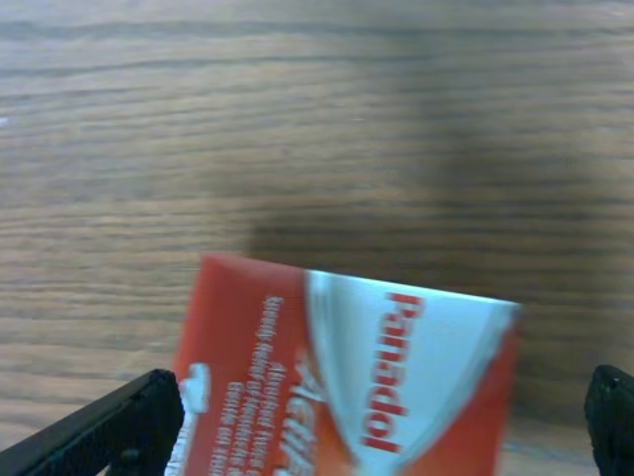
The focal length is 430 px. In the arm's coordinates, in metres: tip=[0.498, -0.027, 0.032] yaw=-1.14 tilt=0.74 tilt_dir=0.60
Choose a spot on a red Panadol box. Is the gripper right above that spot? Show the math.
Red Panadol box: at (345, 370)
Where the gripper would land: (374, 387)
Error right in the image: about -0.008 m
Error up in the image: about 0.005 m
Image right, in the arm's axes = (cos(yaw), sin(yaw)) = (cos(-1.14), sin(-1.14)) = (0.418, -0.909)
Image up, in the arm's axes = (-sin(yaw), cos(yaw)) = (0.909, 0.418)
Move = error right * image right + error up * image up = -0.008 * (0.418, -0.909) + 0.005 * (0.909, 0.418) = (0.001, 0.009) m
Goal = tip + move = (0.498, -0.027) + (0.001, 0.009) = (0.499, -0.018) m
Distance to move = sqrt(0.001^2 + 0.009^2) = 0.009 m
Lined up (within 0.02 m)? 0.009 < 0.02, so yes
